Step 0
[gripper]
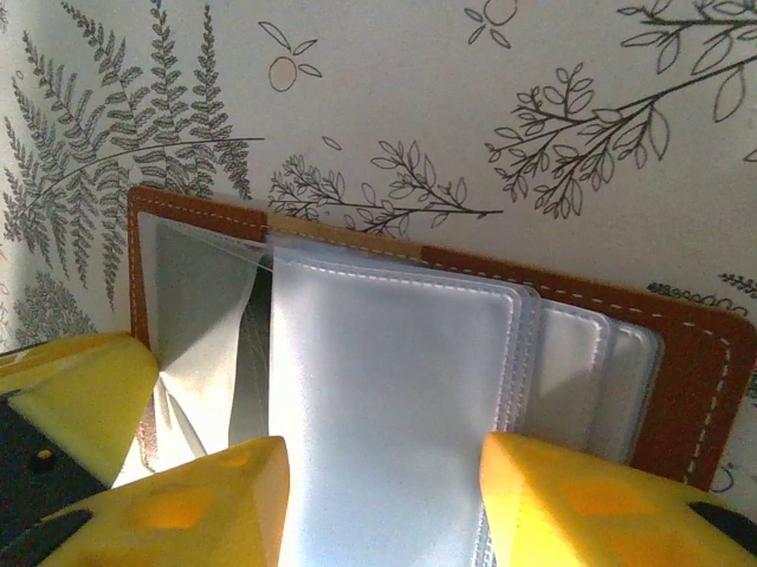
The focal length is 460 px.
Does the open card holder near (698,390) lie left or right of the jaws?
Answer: Easy: right.
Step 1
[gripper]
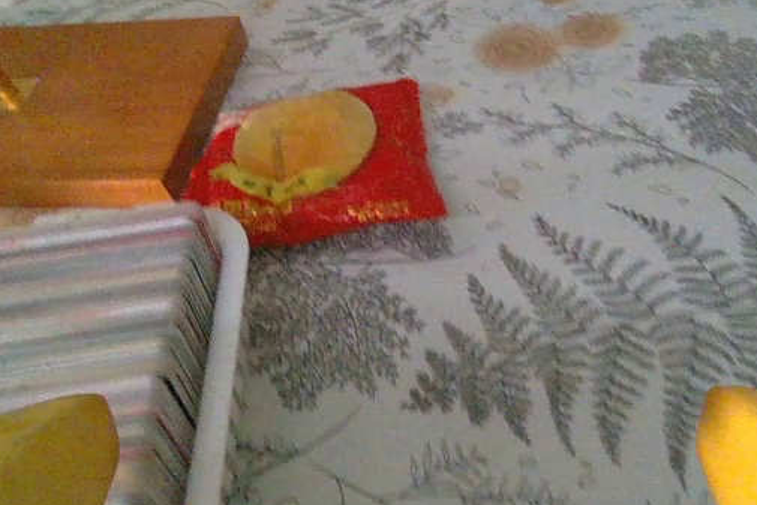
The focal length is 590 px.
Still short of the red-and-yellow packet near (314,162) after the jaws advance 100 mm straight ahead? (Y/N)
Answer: Y
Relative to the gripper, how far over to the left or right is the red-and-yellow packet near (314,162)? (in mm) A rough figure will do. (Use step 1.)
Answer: Best guess: 34 mm left.
